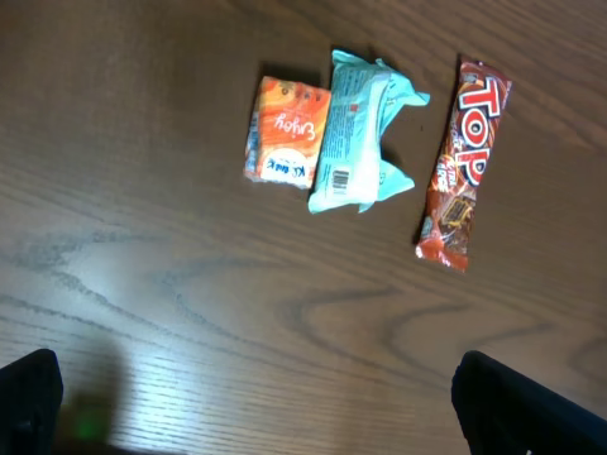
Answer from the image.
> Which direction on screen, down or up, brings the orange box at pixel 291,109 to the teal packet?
down
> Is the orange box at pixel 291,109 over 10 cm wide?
no
